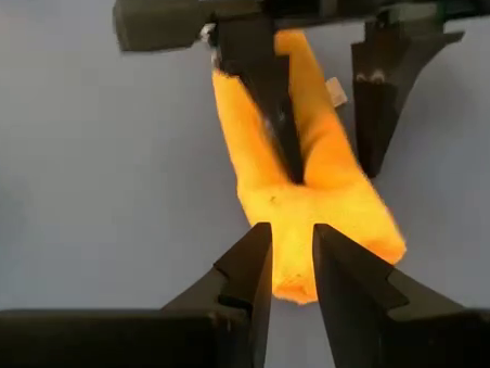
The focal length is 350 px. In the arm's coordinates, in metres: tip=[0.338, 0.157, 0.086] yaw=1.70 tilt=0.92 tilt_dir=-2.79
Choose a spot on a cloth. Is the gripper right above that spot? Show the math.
Cloth: at (335, 200)
Going straight down, the gripper lands at: (323, 293)
Gap right in the image: about 0.012 m
Gap up in the image: about 0.038 m
Image right, in the arm's axes = (cos(yaw), sin(yaw)) = (cos(1.70), sin(1.70)) = (-0.129, 0.992)
Image up, in the arm's axes = (-sin(yaw), cos(yaw)) = (-0.992, -0.129)
Move = gap right * image right + gap up * image up = 0.012 * (-0.129, 0.992) + 0.038 * (-0.992, -0.129) = (-0.039, 0.007) m
Goal = tip + move = (0.338, 0.157) + (-0.039, 0.007) = (0.299, 0.164) m
Length of the move = sqrt((-0.039)^2 + 0.007^2) = 0.040 m
Lined up (within 0.02 m)? 0.040 >= 0.02, so no
